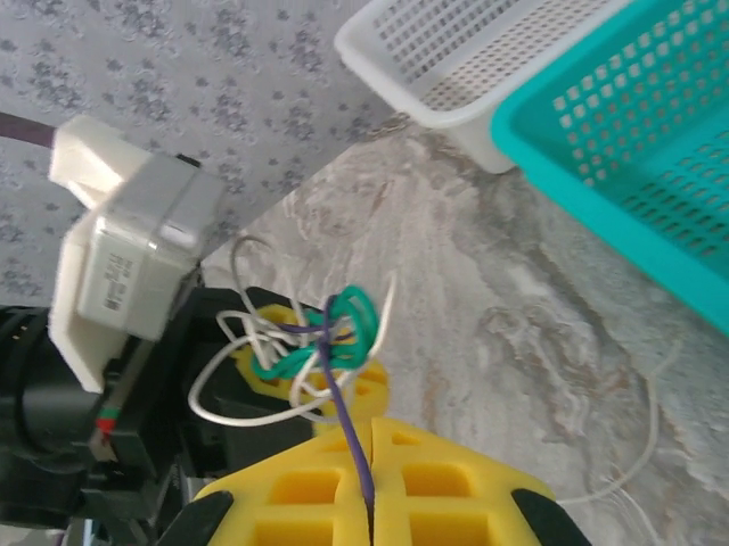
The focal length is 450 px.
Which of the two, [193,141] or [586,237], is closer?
[586,237]

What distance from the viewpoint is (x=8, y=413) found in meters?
0.150

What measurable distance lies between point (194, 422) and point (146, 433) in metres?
0.025

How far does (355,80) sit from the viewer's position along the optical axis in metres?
0.558

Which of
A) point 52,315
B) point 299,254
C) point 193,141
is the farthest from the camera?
point 193,141

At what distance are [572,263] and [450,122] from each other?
13.2 cm

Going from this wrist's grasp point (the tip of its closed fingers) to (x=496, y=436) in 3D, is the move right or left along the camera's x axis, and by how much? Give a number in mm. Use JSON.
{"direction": "right", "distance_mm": 81}

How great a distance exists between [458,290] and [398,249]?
0.258 feet

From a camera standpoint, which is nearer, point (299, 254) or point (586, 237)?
point (586, 237)

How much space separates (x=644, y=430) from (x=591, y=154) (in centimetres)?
18.2

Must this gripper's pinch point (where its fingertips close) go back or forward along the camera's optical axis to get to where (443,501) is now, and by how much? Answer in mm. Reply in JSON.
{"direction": "back", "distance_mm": 31}

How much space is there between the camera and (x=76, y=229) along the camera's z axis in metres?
0.110

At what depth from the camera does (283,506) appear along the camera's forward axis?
0.061 m

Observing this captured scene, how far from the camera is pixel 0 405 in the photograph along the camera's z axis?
0.150 m

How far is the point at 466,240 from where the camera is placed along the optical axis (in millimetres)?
373

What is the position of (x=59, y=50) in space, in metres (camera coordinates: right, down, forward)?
(-0.300, -0.219, 0.431)

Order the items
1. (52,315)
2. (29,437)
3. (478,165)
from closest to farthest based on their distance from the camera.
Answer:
(52,315), (29,437), (478,165)

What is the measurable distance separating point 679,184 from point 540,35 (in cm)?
24.9

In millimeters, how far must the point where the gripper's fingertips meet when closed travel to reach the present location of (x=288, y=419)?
64

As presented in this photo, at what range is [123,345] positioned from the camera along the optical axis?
15.9cm

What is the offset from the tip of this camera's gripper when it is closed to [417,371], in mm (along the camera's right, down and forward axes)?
(37, 37, 237)

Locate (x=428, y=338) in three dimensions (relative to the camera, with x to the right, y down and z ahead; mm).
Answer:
(48, 50, 341)

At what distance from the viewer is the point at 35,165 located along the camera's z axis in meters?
0.484

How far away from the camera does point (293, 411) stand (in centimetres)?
14.7

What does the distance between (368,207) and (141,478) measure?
353 millimetres

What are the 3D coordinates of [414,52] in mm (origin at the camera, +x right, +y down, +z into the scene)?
(54, -248, 496)

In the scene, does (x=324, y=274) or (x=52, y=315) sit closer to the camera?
(x=52, y=315)
